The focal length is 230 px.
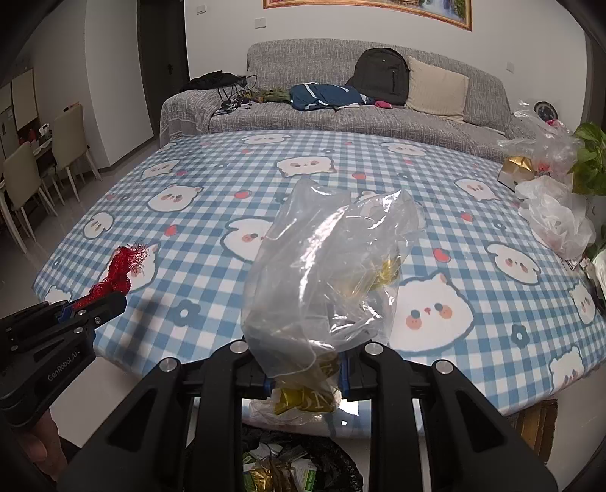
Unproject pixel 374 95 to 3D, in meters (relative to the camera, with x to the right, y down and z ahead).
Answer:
(0.383, -0.877, 1.118)

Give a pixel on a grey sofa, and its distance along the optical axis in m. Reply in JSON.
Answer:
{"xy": [341, 114], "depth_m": 0.956}

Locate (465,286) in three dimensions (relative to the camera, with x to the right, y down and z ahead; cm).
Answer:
(16.9, 4.3, 20.9)

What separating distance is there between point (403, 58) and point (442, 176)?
1.310 metres

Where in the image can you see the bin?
(295, 469)

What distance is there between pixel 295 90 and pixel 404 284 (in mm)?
1207

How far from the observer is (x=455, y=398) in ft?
0.157

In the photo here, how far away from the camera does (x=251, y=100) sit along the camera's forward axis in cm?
118.0

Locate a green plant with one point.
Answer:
(589,159)

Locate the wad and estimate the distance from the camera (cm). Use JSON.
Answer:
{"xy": [121, 267], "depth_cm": 14.5}

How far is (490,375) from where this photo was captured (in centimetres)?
13.6

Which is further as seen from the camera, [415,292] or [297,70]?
[297,70]

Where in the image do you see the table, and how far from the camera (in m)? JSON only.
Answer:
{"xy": [436, 212], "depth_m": 0.302}

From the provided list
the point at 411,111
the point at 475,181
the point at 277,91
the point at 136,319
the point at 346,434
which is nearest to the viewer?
the point at 346,434

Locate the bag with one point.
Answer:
[326, 273]

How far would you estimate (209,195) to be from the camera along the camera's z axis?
1.106ft

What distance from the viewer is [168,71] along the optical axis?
84.56 inches

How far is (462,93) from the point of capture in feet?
3.340

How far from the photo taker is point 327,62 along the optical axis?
1160 mm

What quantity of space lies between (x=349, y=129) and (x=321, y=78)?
66.7 centimetres

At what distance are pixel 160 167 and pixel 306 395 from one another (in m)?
0.557

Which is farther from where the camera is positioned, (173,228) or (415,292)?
(173,228)

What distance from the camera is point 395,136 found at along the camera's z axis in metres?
0.874
